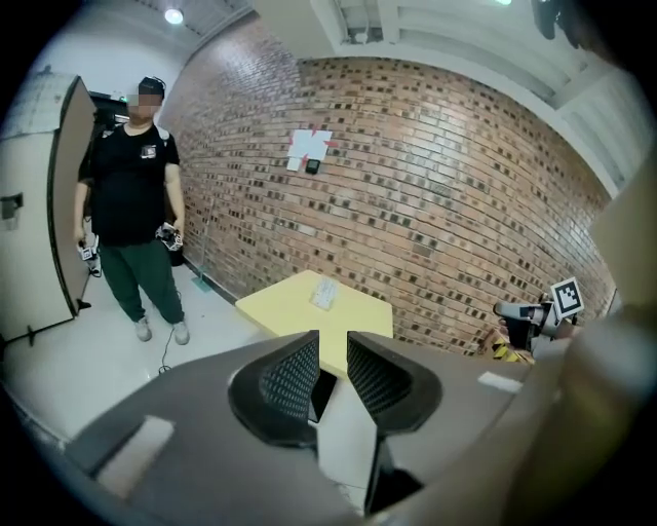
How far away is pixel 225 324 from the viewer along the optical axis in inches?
47.41

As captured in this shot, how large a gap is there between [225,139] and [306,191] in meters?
1.193

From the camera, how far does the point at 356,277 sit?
3.237 feet

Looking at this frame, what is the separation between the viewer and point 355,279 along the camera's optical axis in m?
0.992

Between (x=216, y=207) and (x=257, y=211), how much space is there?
1.994 ft

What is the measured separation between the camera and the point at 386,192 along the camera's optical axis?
0.834 meters

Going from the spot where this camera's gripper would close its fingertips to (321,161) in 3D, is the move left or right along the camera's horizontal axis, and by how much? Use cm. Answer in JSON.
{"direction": "left", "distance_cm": 6.9}

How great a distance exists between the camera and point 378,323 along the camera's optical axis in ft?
2.287

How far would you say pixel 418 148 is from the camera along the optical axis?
28.38 inches

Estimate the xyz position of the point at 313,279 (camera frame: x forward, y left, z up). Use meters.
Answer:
(0.945, 0.108, -0.126)

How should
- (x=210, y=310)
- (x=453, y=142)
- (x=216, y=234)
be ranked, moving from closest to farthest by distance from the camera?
(x=453, y=142)
(x=210, y=310)
(x=216, y=234)

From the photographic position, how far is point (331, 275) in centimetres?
104.1

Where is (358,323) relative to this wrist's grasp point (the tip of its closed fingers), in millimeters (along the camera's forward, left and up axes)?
(550, -117, -233)

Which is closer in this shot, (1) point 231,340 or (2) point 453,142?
(2) point 453,142

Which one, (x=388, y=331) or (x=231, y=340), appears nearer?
(x=388, y=331)

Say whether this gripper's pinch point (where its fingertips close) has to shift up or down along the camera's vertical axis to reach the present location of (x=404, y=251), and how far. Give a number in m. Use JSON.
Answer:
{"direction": "up", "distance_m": 0.103}

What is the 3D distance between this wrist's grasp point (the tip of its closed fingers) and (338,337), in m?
0.488

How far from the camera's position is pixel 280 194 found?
1.053 meters

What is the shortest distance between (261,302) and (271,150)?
1125 millimetres

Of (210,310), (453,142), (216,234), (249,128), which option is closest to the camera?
(453,142)

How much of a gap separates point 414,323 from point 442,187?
2.823ft

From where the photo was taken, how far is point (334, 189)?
928 mm

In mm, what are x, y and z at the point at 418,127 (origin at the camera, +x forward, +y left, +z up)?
(688, -525, 794)

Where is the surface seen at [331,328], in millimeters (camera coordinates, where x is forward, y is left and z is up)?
(572, 0, -268)

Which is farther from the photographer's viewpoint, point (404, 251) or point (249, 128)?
point (249, 128)

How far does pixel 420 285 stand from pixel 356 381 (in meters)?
0.932

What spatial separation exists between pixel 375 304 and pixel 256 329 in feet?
3.693
